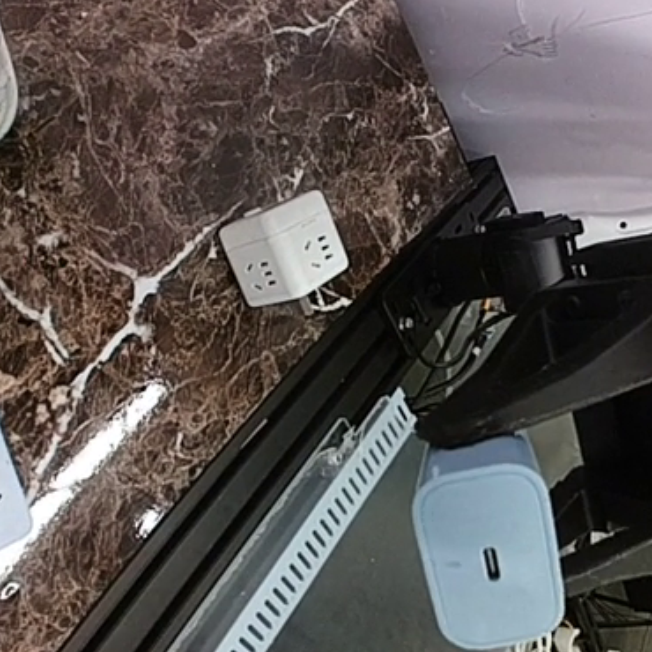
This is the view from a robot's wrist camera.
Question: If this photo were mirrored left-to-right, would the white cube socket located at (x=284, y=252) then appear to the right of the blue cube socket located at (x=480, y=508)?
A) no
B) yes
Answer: B

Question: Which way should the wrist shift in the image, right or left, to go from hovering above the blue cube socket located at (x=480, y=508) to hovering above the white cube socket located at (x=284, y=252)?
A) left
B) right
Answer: A

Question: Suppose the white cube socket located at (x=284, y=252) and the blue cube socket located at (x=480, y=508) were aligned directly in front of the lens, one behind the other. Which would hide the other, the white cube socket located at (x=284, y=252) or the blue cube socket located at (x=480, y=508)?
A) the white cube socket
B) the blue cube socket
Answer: B

